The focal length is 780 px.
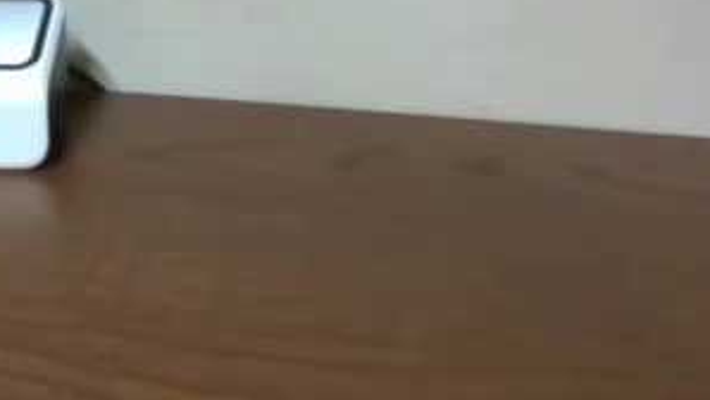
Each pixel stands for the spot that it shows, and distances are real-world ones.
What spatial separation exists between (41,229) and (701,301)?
356 mm

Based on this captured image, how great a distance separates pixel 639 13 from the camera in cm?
59.0

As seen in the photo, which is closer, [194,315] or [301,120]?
[194,315]

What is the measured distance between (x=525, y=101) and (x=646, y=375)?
0.286 m

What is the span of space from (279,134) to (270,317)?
214mm

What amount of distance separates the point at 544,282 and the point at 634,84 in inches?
9.53

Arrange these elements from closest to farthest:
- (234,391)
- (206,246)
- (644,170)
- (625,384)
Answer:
(234,391) < (625,384) < (206,246) < (644,170)

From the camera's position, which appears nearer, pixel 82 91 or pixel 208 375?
pixel 208 375

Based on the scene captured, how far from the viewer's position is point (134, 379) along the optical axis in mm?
330

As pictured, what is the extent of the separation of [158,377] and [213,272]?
3.37 inches

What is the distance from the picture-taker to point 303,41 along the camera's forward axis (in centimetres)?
59.4

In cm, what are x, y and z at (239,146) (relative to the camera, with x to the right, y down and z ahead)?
(-8.2, -3.8, 54.1)

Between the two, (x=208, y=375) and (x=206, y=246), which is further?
(x=206, y=246)

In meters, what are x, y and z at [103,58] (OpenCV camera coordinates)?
(-0.200, -0.114, 0.596)

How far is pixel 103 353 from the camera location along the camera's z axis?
0.341m

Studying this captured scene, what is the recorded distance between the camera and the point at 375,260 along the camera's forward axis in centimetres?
43.6

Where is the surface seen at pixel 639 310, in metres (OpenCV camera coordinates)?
(0.140, 0.056, 0.425)

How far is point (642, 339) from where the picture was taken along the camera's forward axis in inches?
15.87

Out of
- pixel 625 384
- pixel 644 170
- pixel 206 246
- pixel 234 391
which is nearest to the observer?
pixel 234 391

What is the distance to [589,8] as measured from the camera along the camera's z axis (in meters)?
0.587

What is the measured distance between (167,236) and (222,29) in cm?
21.6

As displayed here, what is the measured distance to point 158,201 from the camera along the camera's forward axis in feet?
1.532

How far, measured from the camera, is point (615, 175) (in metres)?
0.559
